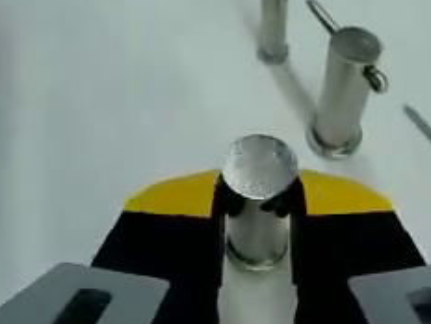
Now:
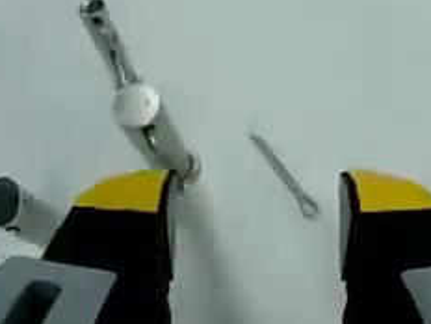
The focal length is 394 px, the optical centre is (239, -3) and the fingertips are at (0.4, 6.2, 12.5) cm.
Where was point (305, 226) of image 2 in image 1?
out of view
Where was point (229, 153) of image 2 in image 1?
[385, 123]
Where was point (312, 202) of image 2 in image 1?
out of view
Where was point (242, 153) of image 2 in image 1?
[400, 124]
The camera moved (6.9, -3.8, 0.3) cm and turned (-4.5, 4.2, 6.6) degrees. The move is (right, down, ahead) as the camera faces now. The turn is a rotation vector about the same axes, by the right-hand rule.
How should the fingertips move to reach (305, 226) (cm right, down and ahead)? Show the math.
Same point in image 1: out of view, so can't triangulate
Depth ~ 15.4 cm
Right of the camera ~ 3.0 cm
Down from the camera ~ 10.2 cm
From the fingertips = (right, down, depth) - fingertips = (3.0, 10.2, 15.4) - (0.4, 6.2, 12.5) = (2.6, 4.0, 2.9) cm
If I closed now, would that point be between the fingertips? no
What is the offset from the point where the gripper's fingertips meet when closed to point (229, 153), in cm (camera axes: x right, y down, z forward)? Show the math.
Same point in image 1: (385, 123)
Lens distortion: too large to triangulate
Depth ~ 18.5 cm
Right of the camera ~ -0.5 cm
Down from the camera ~ 7.7 cm
From the fingertips = (right, down, depth) - fingertips = (-0.5, 7.7, 18.5) - (0.4, 6.2, 12.5) = (-0.9, 1.5, 6.0) cm
If I closed now, would that point be between the fingertips? no
